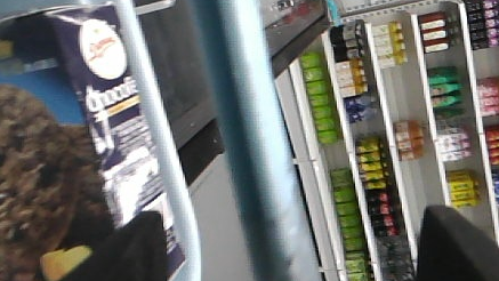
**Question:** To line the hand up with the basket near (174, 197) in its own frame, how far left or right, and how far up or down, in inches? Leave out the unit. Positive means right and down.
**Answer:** -2.1, 2.3

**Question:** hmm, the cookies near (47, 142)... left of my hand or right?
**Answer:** left

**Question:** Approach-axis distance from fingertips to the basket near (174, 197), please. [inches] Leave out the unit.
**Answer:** 4.6

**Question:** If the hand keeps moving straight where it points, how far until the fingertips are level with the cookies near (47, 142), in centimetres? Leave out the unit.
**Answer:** 9.1

